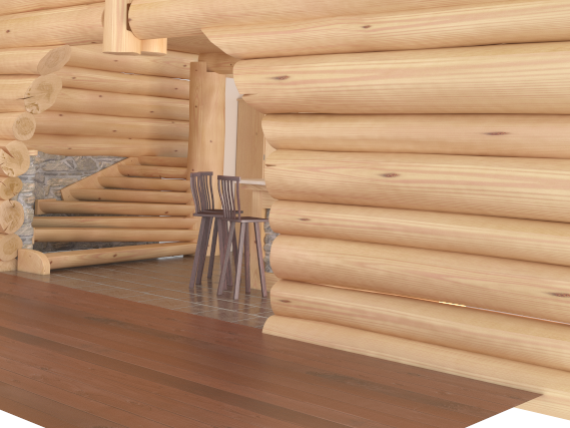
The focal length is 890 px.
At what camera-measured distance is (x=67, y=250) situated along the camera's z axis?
13.3 m

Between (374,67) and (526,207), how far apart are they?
1.70 meters

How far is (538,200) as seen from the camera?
6303 millimetres

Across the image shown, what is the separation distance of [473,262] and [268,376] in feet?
5.72

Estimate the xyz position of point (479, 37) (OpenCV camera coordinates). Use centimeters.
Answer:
(147, -133, 666)

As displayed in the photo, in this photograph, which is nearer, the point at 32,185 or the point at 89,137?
the point at 32,185

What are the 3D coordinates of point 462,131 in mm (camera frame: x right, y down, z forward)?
(1355, -629, 6791)

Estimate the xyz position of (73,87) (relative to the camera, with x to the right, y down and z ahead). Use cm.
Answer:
(-315, -188, 1308)

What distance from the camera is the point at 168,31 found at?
893 centimetres

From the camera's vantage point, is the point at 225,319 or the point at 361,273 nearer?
the point at 361,273

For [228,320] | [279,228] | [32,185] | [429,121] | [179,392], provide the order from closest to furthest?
1. [179,392]
2. [429,121]
3. [279,228]
4. [228,320]
5. [32,185]

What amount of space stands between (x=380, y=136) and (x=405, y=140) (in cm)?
24

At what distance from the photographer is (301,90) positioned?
7.64 metres

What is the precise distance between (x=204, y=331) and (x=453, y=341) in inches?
88.9

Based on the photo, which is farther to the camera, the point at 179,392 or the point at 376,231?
the point at 376,231

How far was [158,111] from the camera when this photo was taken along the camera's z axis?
46.7 ft

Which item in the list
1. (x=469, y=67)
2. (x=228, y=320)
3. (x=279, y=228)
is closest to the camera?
(x=469, y=67)

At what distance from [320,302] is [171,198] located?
6116mm

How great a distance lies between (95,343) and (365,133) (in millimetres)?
2793

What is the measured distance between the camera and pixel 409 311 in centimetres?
708

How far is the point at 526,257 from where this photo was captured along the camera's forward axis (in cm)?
646

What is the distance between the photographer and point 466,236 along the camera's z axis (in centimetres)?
671

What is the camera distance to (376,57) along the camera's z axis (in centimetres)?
721
